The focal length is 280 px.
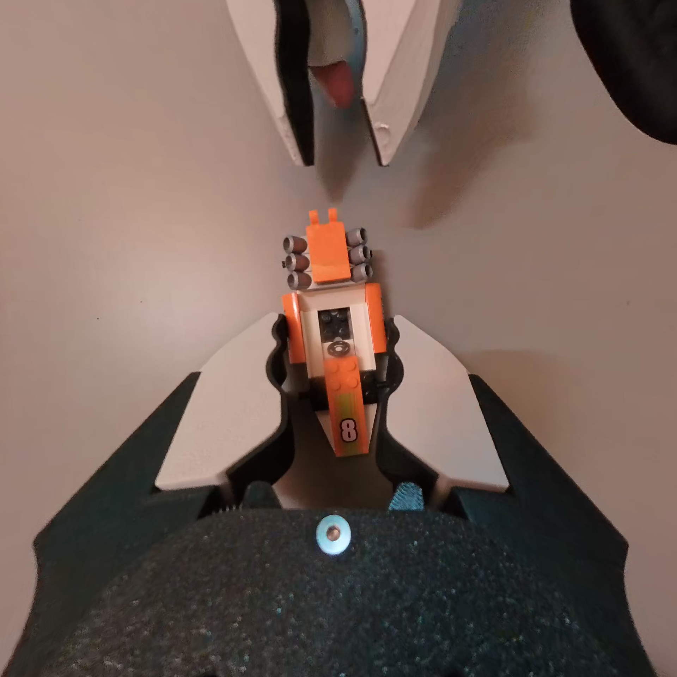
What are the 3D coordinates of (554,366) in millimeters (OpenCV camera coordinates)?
(113, 15, 148)

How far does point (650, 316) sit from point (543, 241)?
68mm

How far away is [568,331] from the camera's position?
148 mm

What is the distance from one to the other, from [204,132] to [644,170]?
0.235m

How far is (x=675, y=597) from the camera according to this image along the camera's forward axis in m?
0.144

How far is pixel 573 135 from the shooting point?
0.499 feet

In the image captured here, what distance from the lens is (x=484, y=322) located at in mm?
148

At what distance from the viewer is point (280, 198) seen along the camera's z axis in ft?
0.490

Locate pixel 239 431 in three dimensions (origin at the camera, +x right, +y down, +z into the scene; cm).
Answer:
(-2.5, 2.3, 7.1)

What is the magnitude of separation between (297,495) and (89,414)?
113mm

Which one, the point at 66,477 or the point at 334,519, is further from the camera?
the point at 66,477

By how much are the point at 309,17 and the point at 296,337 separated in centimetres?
11.6

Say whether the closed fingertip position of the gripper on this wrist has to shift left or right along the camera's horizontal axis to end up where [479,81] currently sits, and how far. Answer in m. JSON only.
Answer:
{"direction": "right", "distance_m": 0.077}

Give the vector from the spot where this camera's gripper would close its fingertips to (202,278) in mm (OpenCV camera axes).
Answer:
(-69, -22, 4)

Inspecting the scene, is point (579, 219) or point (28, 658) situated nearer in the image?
point (28, 658)

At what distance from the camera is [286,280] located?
148 mm

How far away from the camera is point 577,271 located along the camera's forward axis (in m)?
0.150

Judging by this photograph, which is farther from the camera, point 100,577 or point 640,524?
point 640,524

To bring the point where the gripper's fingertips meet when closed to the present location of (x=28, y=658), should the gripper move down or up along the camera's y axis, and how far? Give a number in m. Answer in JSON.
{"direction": "down", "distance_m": 0.053}

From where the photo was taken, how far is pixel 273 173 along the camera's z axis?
150 millimetres

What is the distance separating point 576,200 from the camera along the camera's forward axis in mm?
151

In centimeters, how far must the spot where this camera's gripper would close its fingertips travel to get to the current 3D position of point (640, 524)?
18.7

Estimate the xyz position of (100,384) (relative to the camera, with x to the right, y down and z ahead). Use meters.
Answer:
(-0.121, 0.023, 0.144)

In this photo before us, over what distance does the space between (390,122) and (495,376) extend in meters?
0.124
